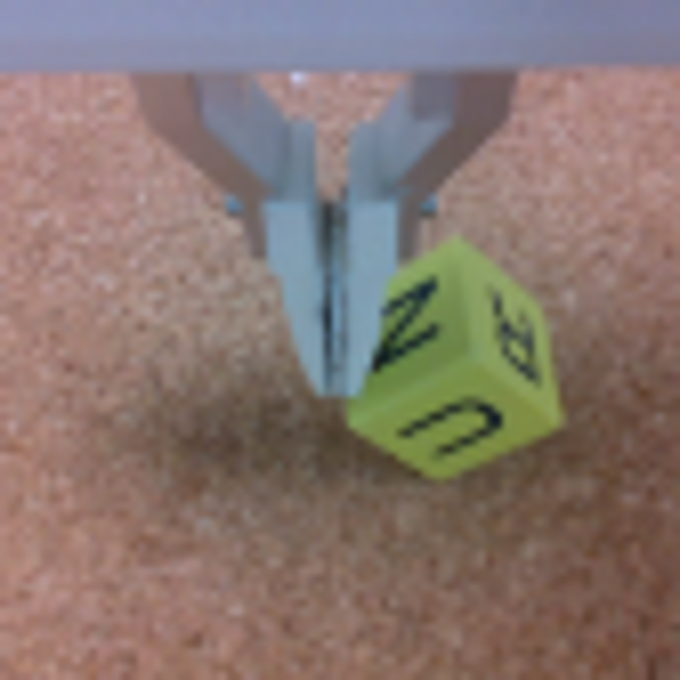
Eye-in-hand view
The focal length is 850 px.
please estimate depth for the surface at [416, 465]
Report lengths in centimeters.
around 20 centimeters
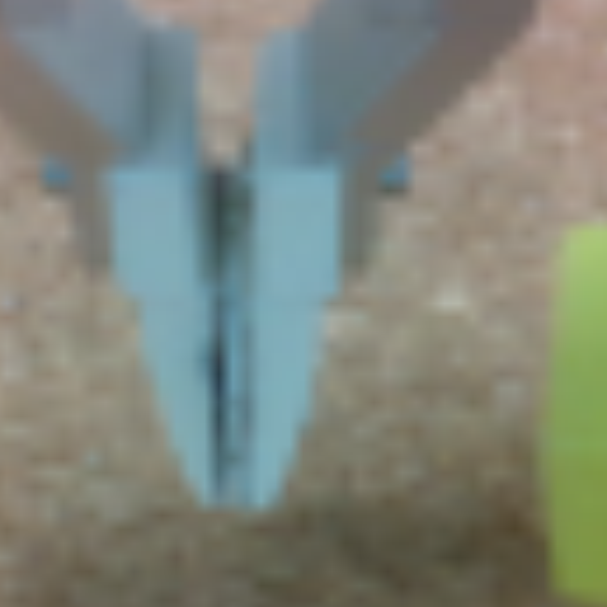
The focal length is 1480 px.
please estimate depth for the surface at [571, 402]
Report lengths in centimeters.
around 17 centimeters
